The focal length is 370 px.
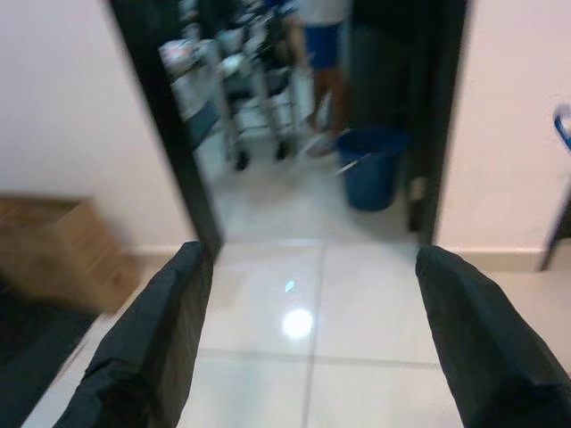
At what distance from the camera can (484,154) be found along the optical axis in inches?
36.98

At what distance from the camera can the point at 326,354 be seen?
1.00 m

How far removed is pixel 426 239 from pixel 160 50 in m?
0.96

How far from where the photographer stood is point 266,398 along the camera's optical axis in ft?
3.04

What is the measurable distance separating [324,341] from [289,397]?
18.0 centimetres

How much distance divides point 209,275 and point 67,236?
1.06 metres

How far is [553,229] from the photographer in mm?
1050

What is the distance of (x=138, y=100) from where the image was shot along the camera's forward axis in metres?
0.95

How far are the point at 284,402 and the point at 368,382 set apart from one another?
0.22m

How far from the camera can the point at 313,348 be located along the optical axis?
3.346ft

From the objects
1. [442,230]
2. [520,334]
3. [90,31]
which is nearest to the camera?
[520,334]

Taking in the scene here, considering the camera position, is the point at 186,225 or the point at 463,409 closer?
the point at 463,409

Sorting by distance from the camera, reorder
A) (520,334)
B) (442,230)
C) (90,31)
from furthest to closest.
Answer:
(442,230) > (90,31) > (520,334)

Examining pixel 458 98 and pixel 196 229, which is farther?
pixel 196 229

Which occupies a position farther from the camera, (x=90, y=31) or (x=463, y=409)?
(x=90, y=31)

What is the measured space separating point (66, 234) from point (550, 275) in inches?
56.51

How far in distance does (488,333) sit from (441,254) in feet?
0.10

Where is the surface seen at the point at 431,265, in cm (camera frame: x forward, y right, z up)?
(9.7, 3.8, -1.3)

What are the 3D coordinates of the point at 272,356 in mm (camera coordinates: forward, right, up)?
(1013, -44, -393)

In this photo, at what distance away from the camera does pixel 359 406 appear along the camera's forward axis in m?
0.89

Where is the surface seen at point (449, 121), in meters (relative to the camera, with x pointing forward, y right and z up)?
(0.904, 0.400, 0.232)

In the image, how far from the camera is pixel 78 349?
43.39 inches

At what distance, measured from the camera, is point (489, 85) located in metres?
0.84
